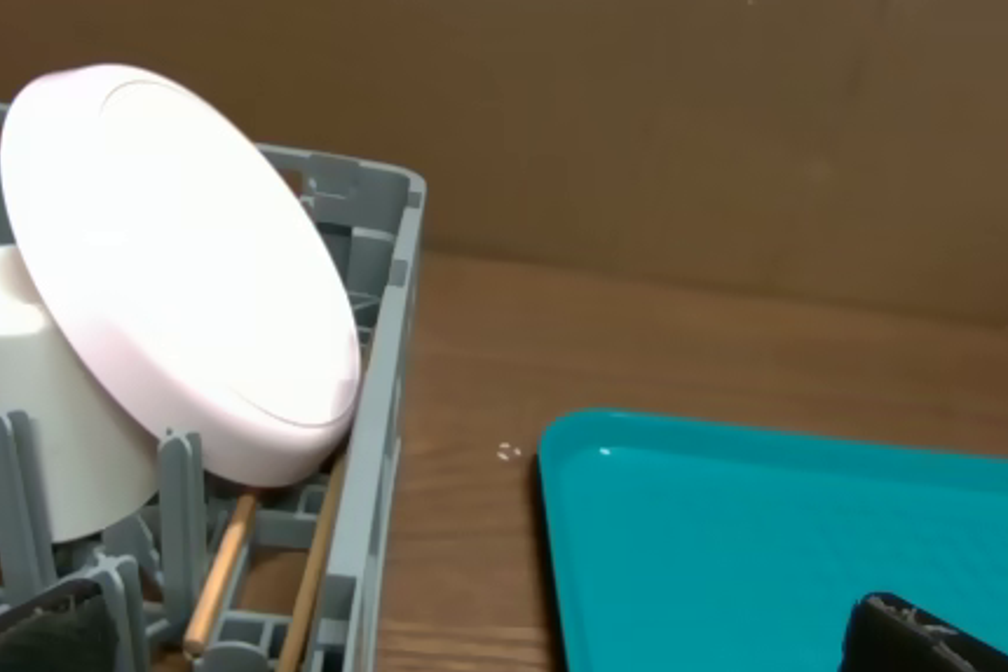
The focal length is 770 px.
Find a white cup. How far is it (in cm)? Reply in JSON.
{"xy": [3, 366], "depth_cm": 22.3}
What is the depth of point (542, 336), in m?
0.522
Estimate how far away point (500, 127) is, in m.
0.569
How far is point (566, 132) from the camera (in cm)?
57.3
